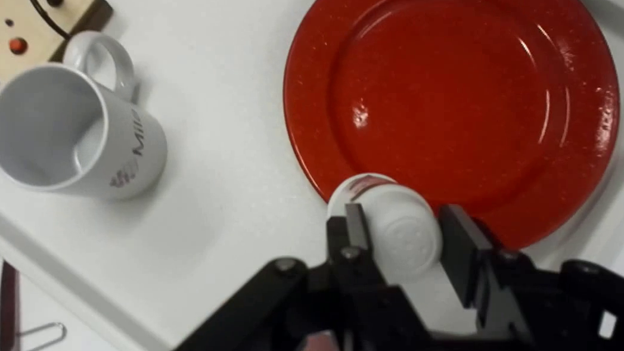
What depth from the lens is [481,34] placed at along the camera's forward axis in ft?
1.201

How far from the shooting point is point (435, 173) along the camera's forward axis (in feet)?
1.156

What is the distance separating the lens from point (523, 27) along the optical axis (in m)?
0.361

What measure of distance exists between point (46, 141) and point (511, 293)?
354 mm

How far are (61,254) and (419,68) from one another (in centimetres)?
34.3

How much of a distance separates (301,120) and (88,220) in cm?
20.3

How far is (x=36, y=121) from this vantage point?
33.0 cm

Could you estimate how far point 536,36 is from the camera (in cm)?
35.8

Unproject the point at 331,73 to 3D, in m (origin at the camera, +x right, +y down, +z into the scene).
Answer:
(0.017, -0.085, 0.366)

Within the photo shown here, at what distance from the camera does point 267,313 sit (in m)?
0.100

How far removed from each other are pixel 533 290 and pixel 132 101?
372 mm

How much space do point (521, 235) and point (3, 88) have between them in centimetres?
37.9

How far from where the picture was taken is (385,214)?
16.6 centimetres

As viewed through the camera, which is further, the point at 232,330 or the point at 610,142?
the point at 610,142

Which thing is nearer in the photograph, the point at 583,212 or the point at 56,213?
the point at 583,212

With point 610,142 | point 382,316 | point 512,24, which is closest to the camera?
point 382,316

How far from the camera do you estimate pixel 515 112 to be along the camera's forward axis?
35.5 centimetres

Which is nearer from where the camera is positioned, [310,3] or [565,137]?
[565,137]

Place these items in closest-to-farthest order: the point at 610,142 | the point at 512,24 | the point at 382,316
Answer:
the point at 382,316 < the point at 610,142 < the point at 512,24

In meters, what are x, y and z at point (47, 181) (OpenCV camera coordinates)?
(-0.196, 0.005, 0.329)

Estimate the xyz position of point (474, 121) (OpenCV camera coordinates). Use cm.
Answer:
(13.3, -4.4, 35.7)

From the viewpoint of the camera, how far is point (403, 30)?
1.218 ft

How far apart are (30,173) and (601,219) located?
423mm
